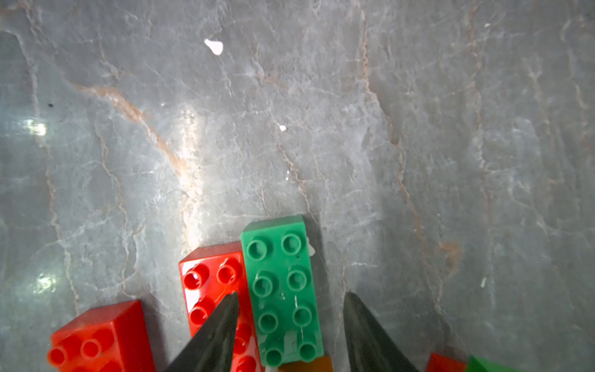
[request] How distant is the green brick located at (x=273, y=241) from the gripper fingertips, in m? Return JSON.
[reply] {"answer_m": 0.03}
